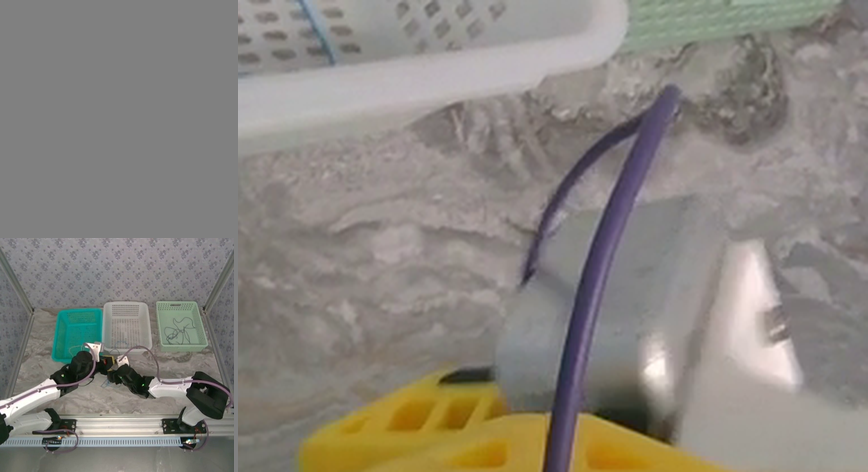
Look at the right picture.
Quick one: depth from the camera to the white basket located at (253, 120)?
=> 21.4 centimeters
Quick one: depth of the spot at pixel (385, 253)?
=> 34.6 centimeters
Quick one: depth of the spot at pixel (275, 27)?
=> 35.4 centimeters
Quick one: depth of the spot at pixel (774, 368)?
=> 13.1 centimeters
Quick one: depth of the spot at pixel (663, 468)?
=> 8.0 centimeters
